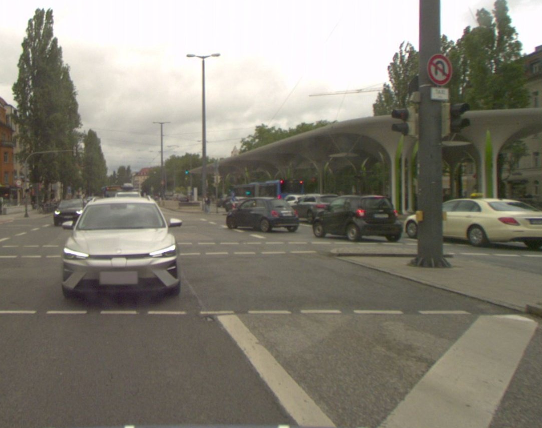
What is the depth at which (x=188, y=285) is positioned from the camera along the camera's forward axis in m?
8.41

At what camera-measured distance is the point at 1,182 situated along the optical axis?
64344mm

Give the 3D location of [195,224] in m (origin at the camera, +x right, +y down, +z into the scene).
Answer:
(-4.38, 0.57, 25.66)

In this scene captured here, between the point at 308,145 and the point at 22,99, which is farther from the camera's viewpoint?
the point at 22,99

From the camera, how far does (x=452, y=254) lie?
14.3 m

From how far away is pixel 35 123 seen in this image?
2325 inches

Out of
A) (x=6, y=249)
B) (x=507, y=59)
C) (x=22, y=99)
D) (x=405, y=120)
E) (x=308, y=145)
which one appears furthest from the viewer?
(x=507, y=59)

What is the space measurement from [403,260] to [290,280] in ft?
11.4

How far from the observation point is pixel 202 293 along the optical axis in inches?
305

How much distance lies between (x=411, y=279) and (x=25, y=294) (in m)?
6.88

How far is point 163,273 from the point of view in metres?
6.36

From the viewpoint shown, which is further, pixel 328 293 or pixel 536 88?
pixel 536 88

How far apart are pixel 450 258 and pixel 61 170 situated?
6949cm

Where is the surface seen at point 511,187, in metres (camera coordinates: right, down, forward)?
(29.92, -3.74, 73.59)

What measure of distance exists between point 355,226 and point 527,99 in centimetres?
5592

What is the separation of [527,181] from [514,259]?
6249cm

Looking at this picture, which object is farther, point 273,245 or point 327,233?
point 327,233

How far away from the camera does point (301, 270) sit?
10.3 m

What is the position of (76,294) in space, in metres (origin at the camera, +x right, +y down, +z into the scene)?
(-2.59, 1.11, 5.71)

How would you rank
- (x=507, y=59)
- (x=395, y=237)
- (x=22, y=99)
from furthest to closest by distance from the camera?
(x=507, y=59)
(x=22, y=99)
(x=395, y=237)

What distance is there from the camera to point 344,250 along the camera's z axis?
46.2 feet

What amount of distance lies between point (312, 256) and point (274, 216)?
7.30 meters

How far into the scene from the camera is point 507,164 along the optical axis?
74.1 meters
